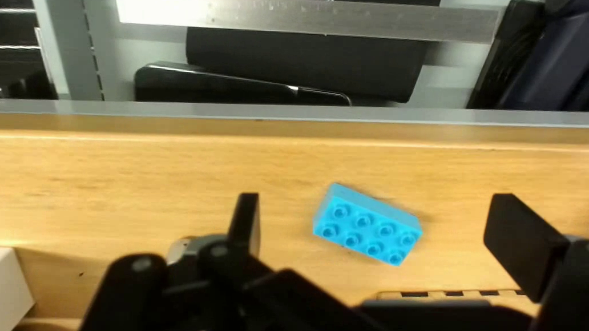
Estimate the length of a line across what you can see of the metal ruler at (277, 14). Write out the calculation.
Real size ~ 30.7 cm
Endpoints: (116, 6), (498, 26)
Size in pixels = sqrt((498 - 116)**2 + (26 - 6)**2) = 383 px
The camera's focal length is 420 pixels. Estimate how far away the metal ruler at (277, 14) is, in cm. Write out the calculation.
Depth = focal length * real size / size in pixels = 420 * 30.7 / 383 = 33.7 cm
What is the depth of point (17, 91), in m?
0.360
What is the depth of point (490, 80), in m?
0.374
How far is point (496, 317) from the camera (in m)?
0.091
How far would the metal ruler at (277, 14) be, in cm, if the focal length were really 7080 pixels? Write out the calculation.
Depth = focal length * real size / size in pixels = 7080 * 30.7 / 383 = 567.5 cm
